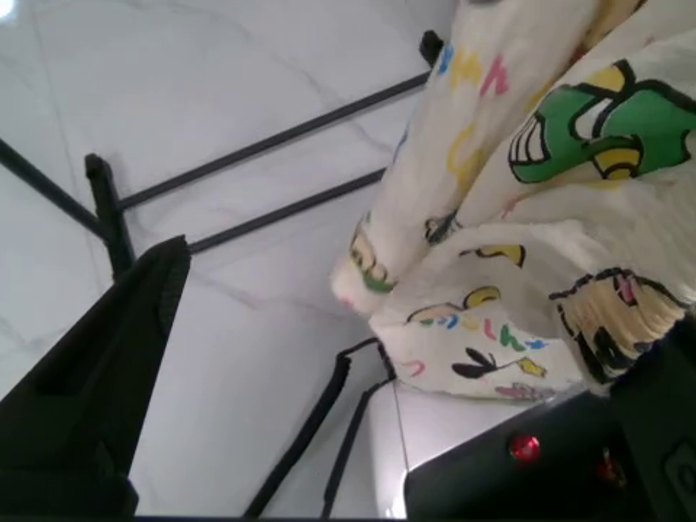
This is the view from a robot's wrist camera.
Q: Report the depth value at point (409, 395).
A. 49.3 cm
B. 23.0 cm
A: A
